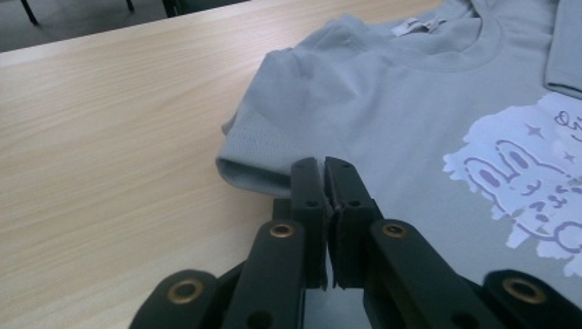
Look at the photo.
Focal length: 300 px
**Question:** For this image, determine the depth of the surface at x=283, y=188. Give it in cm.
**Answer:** 15.6 cm

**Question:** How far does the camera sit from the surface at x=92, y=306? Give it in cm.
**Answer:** 14.2 cm

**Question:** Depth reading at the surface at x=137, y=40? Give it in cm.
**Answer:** 25.7 cm

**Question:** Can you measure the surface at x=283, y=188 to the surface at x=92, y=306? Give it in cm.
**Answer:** 10.8 cm

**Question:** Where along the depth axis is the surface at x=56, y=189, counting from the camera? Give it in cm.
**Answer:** 17.6 cm

